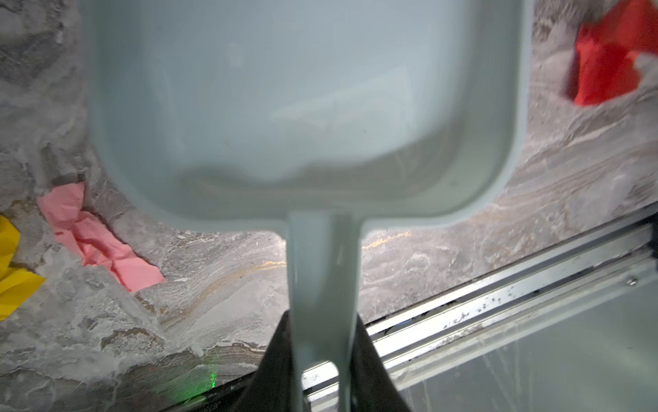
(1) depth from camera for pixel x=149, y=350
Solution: approximately 22 cm
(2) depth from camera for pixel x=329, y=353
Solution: approximately 7 cm
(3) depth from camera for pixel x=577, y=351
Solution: approximately 27 cm
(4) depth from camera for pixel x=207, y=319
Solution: approximately 22 cm
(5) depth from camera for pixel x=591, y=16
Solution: approximately 19 cm
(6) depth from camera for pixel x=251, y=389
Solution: approximately 5 cm
